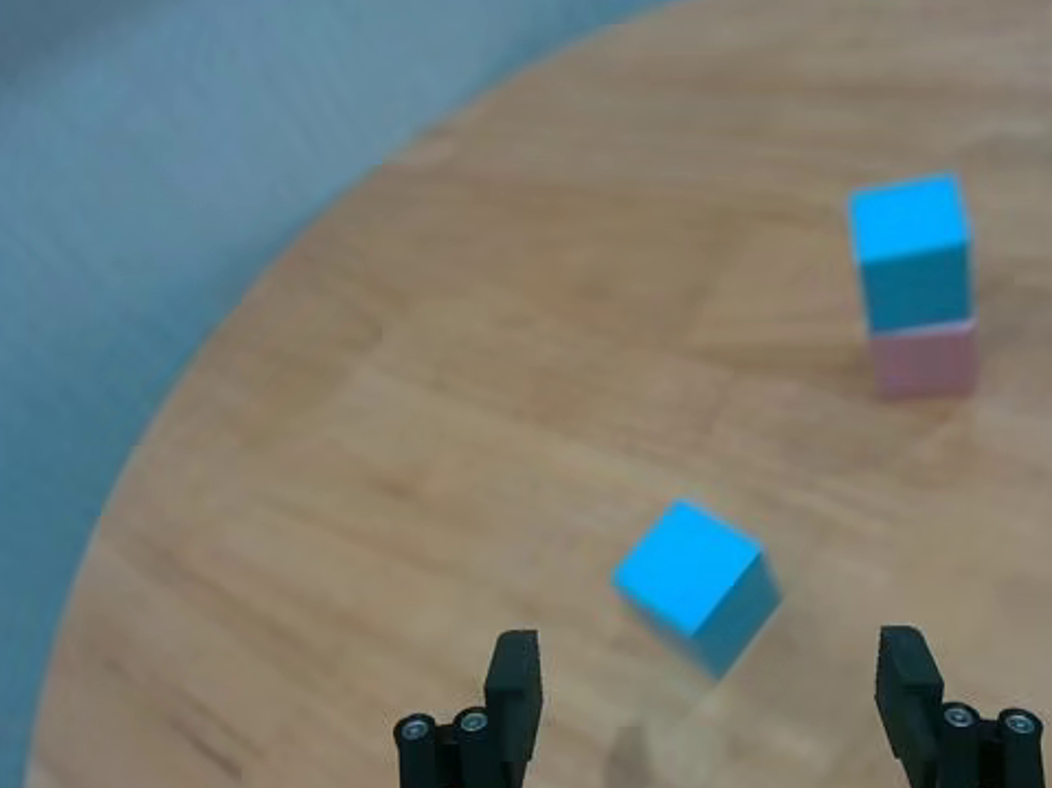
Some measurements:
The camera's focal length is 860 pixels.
Planning a pinch grasp: is the loose block narrower than the 2 cm finger gap?
1. Yes 2. No

2

